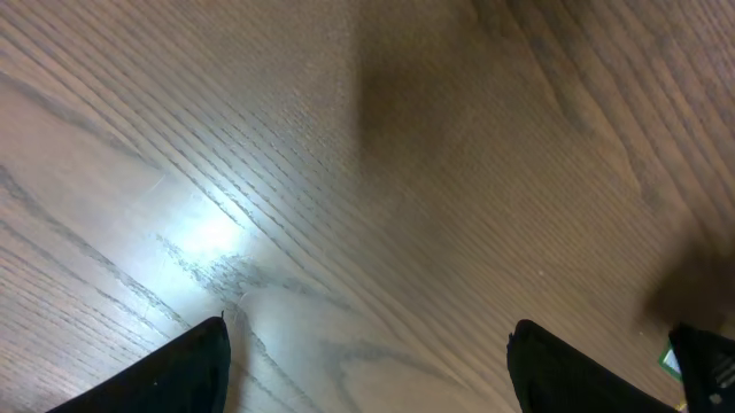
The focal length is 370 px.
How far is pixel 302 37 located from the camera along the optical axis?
203mm

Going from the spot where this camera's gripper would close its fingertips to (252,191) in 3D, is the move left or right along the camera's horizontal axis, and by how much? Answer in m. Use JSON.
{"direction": "left", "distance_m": 0.069}

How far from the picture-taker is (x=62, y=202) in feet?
0.692

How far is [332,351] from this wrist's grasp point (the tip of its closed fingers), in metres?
0.172

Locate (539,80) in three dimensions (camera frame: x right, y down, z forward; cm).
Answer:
(10.2, -7.6, 22.3)

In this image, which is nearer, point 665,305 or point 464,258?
point 464,258

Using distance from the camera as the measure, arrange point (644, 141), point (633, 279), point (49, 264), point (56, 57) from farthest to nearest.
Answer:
point (633, 279) > point (644, 141) > point (49, 264) > point (56, 57)

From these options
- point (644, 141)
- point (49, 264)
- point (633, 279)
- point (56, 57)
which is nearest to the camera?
point (56, 57)

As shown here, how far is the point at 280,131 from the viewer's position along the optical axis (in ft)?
0.703

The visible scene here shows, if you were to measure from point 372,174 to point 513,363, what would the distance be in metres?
0.149

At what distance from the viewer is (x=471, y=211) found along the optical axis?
0.784ft

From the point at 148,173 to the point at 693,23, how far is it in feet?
1.102

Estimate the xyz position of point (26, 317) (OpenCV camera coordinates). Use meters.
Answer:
(-0.209, 0.067, 0.225)

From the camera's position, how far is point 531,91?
22.4 cm

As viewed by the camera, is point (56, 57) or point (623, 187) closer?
point (56, 57)

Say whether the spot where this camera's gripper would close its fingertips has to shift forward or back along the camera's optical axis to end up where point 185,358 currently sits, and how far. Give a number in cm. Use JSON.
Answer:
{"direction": "back", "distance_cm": 2.2}

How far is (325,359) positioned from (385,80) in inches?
7.29

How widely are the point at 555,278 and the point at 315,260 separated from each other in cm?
16.5

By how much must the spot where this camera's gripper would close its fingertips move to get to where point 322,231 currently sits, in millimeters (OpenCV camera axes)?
(-29, -19, 136)

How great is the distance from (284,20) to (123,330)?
0.698 feet

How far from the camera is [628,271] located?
10.35 inches

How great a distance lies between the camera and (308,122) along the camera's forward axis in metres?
0.215

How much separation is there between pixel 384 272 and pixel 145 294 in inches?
5.88

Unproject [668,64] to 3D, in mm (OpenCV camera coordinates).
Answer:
(186, -89, 229)

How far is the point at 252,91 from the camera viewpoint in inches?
8.17

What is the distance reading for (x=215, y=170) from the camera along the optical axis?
0.708 ft

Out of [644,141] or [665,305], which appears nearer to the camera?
[644,141]
